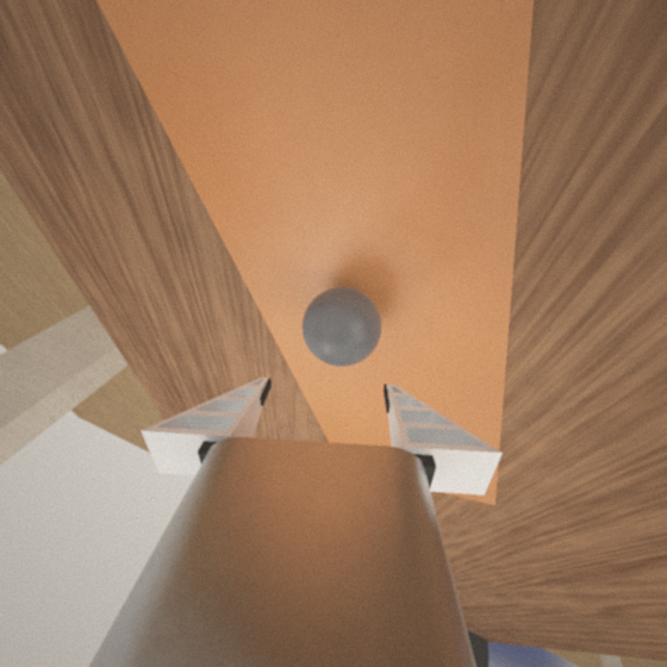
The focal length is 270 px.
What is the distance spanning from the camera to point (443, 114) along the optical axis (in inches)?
4.99

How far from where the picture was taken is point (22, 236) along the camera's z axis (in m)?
1.61

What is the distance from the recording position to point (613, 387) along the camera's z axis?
0.593 feet

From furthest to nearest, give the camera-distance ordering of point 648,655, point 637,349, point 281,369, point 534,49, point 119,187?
point 648,655, point 281,369, point 119,187, point 637,349, point 534,49

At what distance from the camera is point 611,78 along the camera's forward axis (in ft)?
0.34

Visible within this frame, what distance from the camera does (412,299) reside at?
193 millimetres

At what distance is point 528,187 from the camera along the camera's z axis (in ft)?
0.44

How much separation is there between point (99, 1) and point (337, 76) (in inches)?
5.59

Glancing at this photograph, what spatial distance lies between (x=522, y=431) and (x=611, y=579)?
303mm

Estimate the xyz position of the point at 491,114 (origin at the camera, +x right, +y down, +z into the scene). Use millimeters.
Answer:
(70, -97, 121)

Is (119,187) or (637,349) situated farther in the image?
(119,187)

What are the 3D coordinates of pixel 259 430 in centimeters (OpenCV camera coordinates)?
(-12.2, 15.9, 44.4)

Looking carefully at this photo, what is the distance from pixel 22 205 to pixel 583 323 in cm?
227.7

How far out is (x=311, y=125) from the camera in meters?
0.15

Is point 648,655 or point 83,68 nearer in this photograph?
point 83,68

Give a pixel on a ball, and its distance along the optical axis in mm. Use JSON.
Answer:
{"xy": [342, 326], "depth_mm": 166}

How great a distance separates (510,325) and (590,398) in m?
0.08

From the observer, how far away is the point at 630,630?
0.41m
